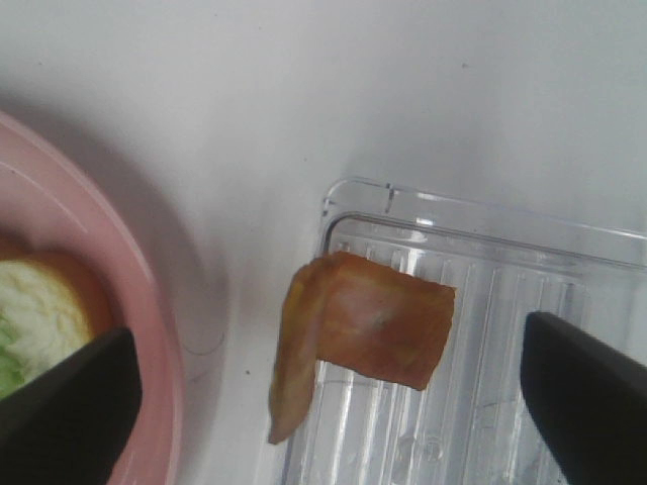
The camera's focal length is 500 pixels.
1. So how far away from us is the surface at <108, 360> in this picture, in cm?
About 10.4 cm
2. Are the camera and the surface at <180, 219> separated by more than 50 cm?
No
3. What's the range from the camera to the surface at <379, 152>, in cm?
About 20.5 cm
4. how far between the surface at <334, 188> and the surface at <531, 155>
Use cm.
About 8.7 cm
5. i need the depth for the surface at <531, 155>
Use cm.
About 21.6 cm
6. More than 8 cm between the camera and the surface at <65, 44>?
Yes
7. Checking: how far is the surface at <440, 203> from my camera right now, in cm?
About 20.5 cm
